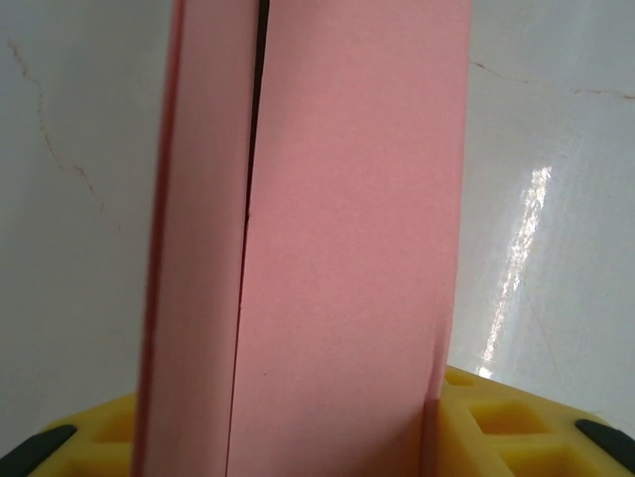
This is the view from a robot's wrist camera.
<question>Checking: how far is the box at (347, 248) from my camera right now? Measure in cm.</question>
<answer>6.7</answer>
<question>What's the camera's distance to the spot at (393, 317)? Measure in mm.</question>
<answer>67</answer>
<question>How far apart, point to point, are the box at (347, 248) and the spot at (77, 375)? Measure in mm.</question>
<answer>153</answer>
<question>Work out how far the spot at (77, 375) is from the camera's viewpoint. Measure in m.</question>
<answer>0.162</answer>
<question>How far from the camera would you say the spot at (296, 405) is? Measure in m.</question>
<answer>0.066</answer>
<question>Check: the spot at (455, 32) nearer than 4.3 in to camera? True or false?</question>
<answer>True</answer>
